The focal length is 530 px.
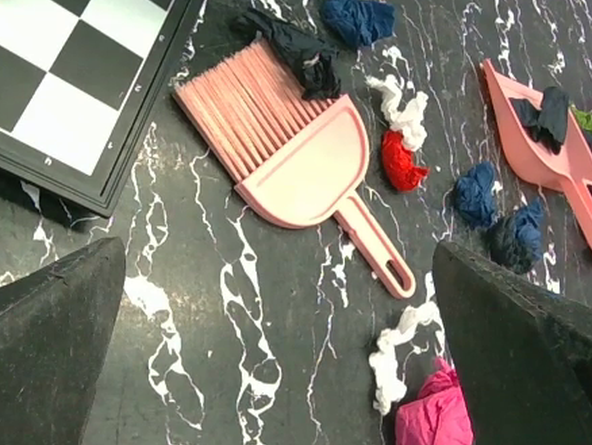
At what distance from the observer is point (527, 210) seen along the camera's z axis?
1.537 feet

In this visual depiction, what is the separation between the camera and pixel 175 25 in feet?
0.92

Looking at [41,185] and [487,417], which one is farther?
[41,185]

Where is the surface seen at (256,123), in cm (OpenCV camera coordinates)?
(-2.4, -5.9, 31.3)

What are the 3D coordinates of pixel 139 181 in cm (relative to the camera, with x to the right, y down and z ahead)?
(-7.9, -2.1, 26.7)

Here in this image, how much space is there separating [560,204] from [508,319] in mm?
497

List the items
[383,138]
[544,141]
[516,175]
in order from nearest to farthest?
[383,138] < [516,175] < [544,141]

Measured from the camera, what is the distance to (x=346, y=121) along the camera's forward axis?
0.37 meters

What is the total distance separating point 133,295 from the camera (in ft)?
0.82

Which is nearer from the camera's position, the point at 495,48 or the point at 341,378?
the point at 341,378

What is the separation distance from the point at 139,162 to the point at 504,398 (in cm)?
21.4

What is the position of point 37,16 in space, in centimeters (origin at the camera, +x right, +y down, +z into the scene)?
(-11.8, -9.4, 23.2)

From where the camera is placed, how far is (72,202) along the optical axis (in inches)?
8.85

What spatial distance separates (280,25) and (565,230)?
37.0 centimetres

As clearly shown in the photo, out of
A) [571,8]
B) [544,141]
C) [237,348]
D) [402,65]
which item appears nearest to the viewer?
[237,348]

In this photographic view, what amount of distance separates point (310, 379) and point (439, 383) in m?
0.09

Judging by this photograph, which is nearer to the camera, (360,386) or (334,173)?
(360,386)

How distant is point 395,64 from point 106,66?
10.23 inches

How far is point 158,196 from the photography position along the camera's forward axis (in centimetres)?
27.2

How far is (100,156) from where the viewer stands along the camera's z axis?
0.774 feet

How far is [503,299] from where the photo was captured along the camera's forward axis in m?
0.10

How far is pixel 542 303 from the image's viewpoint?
9.9cm

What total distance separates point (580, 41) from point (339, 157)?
55.5cm
